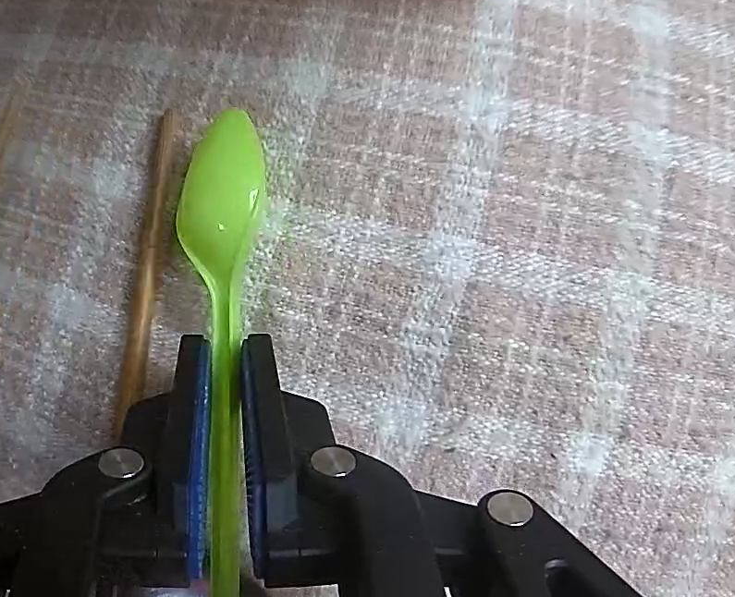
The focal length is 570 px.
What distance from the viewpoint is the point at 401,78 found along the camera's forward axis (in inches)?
5.57

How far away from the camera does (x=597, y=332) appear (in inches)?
5.20

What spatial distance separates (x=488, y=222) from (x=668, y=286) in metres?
0.051

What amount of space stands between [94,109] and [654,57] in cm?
16.5

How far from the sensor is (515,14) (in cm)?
14.0

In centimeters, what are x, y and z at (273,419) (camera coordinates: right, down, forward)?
(-1.5, 2.0, 9.3)

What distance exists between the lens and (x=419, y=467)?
0.133 m

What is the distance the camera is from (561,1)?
0.140 meters

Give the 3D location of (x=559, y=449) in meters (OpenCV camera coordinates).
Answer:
(0.048, 0.037, 0.130)

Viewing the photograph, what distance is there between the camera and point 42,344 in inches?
5.62

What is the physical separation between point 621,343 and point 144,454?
0.109 meters

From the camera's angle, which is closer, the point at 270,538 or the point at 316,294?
the point at 270,538

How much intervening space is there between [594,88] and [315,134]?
3.04 inches

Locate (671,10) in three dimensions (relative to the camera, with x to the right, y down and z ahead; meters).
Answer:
(0.096, -0.077, 0.137)

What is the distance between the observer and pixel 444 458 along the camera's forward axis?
0.132 m

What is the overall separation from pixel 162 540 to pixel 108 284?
9.4cm

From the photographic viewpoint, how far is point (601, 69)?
0.450 feet

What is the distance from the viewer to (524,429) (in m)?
0.132

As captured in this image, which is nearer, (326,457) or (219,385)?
(326,457)

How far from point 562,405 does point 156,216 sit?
11.5 cm

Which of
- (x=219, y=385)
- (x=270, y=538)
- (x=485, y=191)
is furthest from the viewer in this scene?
(x=485, y=191)

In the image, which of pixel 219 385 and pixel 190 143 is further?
pixel 190 143

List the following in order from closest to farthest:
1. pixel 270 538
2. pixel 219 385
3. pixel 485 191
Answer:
pixel 270 538 < pixel 219 385 < pixel 485 191
